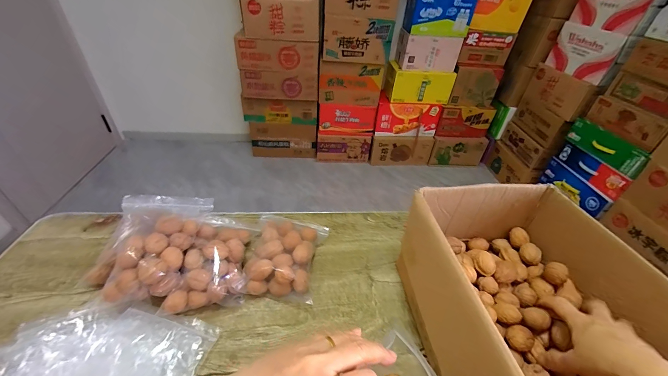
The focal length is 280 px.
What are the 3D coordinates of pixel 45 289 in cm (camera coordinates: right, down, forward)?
(-47.1, 16.6, 46.1)

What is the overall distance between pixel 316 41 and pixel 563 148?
1.408 metres

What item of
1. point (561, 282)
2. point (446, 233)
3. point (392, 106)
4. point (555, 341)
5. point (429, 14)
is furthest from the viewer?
point (392, 106)

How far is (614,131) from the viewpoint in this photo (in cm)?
124.2

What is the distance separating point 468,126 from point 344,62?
89.7 cm

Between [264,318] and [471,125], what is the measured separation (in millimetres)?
1797

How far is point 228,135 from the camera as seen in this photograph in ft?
6.017

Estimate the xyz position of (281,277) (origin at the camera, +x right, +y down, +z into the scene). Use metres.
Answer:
(-0.085, 0.145, 0.454)

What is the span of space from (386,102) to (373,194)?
607 mm

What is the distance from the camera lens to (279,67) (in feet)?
5.137

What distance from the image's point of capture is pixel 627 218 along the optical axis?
1159 mm

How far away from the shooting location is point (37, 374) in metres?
0.351

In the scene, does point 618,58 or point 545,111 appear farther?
point 545,111

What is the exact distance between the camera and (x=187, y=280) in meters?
0.437

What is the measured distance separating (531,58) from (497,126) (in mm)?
418

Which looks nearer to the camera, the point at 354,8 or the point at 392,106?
the point at 354,8

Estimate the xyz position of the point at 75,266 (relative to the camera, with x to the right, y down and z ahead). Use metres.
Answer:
(-0.459, 0.139, 0.499)

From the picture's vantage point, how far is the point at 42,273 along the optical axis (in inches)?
18.84

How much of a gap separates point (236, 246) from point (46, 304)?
0.298 metres

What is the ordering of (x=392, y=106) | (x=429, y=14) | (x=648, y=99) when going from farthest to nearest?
1. (x=392, y=106)
2. (x=429, y=14)
3. (x=648, y=99)

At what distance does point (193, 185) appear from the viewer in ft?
5.785

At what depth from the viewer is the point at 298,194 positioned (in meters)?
1.605

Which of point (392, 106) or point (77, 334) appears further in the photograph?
point (392, 106)
